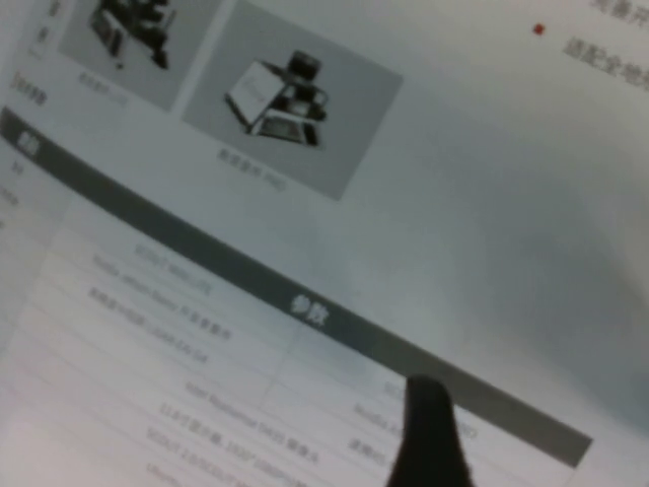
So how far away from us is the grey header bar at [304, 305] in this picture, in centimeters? 14.4
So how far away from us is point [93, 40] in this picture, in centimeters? 15.8
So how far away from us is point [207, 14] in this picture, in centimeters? 14.9
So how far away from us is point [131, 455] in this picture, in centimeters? 15.7
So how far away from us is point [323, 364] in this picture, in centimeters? 14.3
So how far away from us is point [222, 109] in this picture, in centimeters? 14.8
